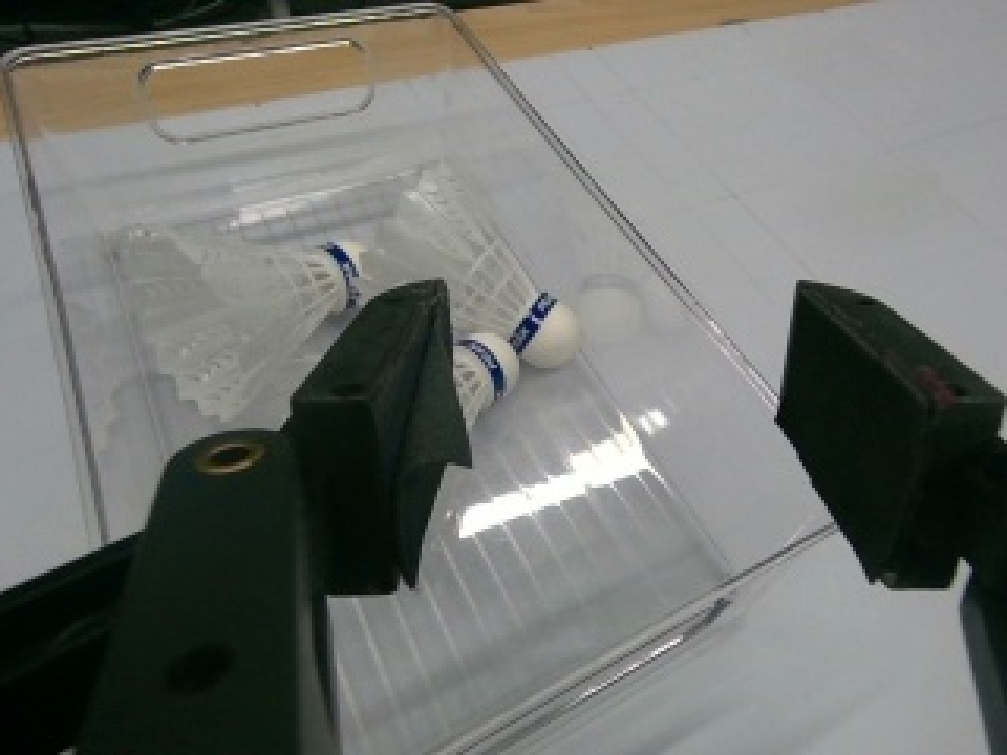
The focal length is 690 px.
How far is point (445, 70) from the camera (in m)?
0.301
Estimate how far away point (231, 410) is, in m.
0.239
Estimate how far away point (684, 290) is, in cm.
20.0
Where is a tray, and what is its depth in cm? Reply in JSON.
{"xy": [253, 133], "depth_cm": 33.5}
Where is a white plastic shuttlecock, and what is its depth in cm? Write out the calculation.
Pixel: (438, 243)
Edge pixels: (394, 215), (570, 312)
Span in the image = √((570 - 394)² + (312 - 215)²) = 201 px
Real span ≈ 7.1 cm
Distance = focal length × real span / span in the image = 690 × 7.1 / 201 = 24.4 cm
